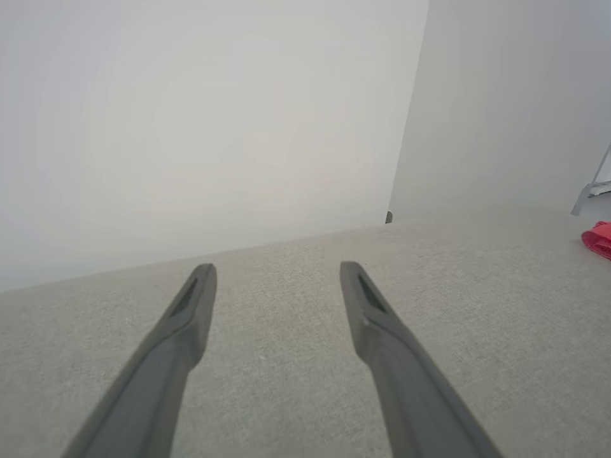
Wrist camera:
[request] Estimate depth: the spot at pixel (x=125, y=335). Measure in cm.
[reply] About 24 centimetres
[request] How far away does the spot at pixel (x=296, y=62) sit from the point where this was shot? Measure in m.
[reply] About 0.48 metres
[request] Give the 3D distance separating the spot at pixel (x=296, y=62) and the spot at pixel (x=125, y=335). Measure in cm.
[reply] About 45 centimetres
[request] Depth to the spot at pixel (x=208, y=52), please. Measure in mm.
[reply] About 419 millimetres
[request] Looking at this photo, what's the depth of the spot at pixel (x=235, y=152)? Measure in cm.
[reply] About 50 centimetres
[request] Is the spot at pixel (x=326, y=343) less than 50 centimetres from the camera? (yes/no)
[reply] Yes
